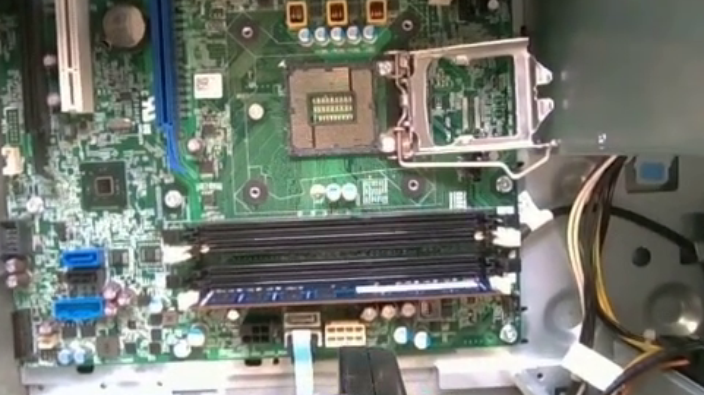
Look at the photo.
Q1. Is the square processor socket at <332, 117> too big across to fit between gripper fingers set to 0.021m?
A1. Yes

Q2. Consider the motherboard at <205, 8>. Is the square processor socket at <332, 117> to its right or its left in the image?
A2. Right

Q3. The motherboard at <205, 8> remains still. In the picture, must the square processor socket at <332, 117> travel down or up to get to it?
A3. Up

